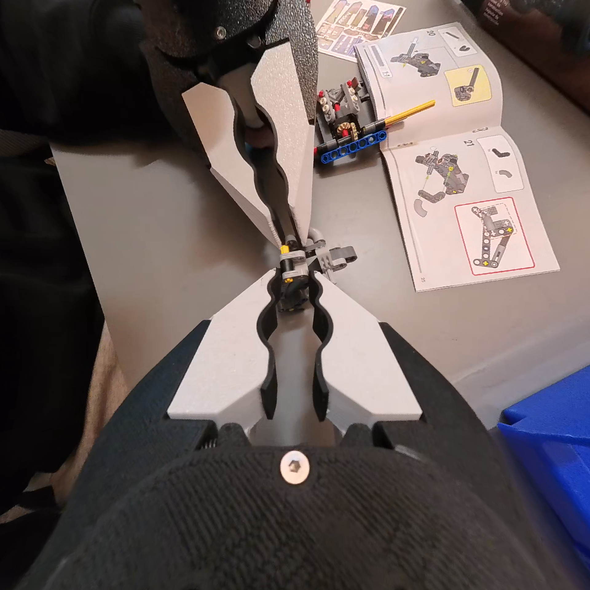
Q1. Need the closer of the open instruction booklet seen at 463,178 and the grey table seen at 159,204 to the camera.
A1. The open instruction booklet.

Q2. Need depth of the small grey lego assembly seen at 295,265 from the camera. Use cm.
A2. 14.7 centimetres.

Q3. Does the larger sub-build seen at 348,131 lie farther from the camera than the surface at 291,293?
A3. Yes.

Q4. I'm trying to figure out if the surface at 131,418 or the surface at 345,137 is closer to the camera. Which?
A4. The surface at 131,418.

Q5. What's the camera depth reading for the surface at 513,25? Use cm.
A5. 21.9 centimetres.

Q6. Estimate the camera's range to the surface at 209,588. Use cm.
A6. 3.7 centimetres.

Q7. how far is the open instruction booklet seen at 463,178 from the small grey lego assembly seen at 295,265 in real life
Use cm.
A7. 16.7 centimetres.

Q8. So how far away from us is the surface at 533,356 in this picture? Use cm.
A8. 17.1 centimetres.

